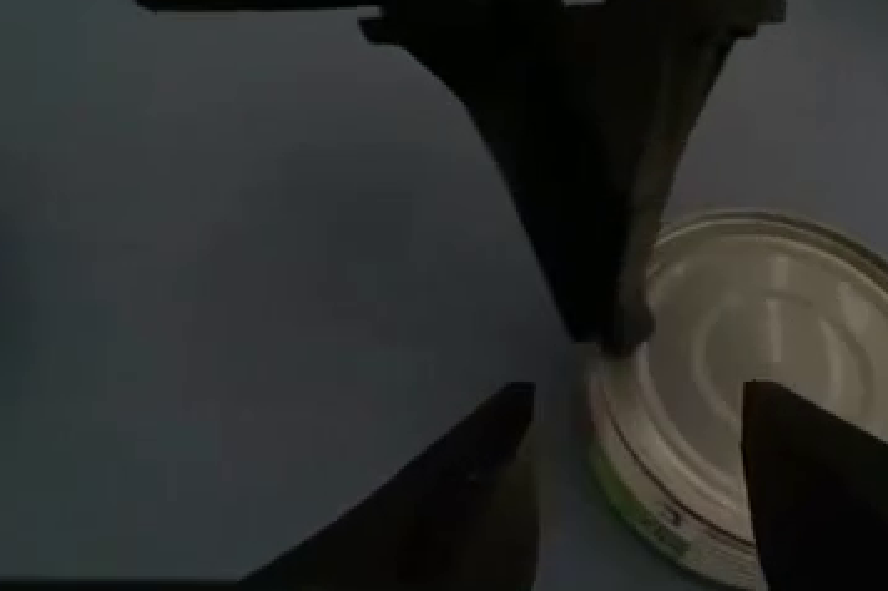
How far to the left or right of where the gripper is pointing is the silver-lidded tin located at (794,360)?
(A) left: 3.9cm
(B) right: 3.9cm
B
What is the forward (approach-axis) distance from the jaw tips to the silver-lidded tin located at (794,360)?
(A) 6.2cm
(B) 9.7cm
A
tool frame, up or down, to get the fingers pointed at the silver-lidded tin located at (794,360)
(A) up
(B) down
B
